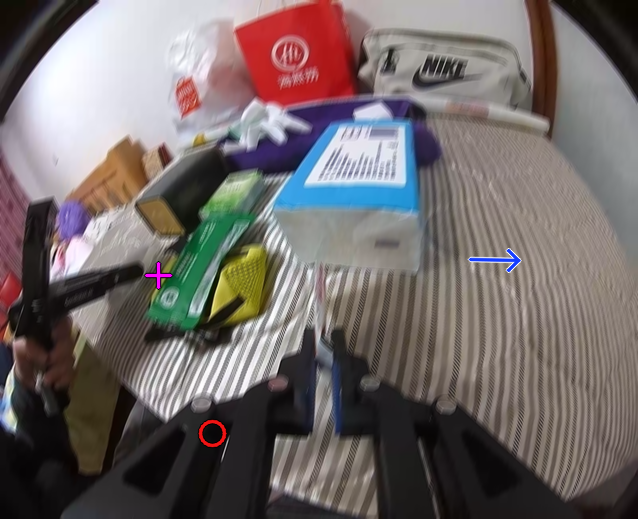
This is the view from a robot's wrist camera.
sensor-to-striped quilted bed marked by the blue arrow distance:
5.8 inches
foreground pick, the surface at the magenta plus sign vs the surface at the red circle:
the surface at the red circle
